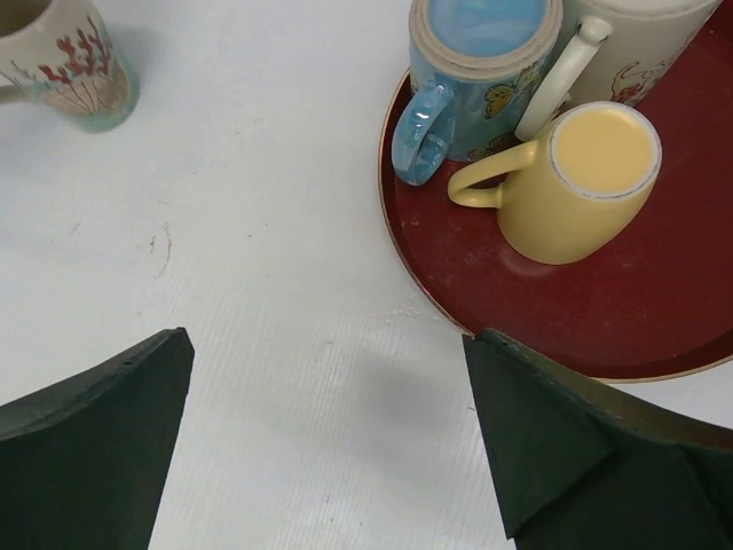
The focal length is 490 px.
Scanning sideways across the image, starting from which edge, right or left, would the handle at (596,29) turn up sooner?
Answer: right
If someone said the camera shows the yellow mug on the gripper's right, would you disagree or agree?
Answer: agree
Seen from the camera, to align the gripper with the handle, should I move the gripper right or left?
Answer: right
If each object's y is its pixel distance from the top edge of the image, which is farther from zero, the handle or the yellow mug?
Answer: the yellow mug
